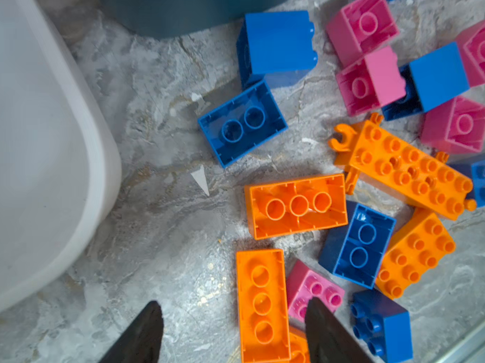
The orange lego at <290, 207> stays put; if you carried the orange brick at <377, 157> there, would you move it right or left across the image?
left
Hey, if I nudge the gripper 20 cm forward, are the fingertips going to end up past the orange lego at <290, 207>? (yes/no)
yes
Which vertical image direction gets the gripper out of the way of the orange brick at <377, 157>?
down
